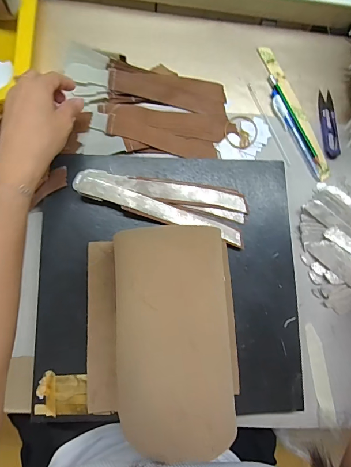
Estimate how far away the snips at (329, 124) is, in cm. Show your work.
Opposite edges: (320, 90), (330, 159)
Physical size across the line of sight ~ 9.8 cm
Size in pixels = sqrt((330 - 320)**2 + (159 - 90)**2) = 70 px
Focal length ~ 330 px
Depth = focal length * physical size / size in pixels = 330 * 9.8 / 70 = 46.2 cm
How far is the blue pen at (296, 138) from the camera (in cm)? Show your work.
Opposite edges: (271, 92), (320, 179)
Physical size across the line of sight ~ 13.7 cm
Size in pixels = sqrt((320 - 271)**2 + (179 - 92)**2) = 100 px
Depth = focal length * physical size / size in pixels = 330 * 13.7 / 100 = 45.2 cm
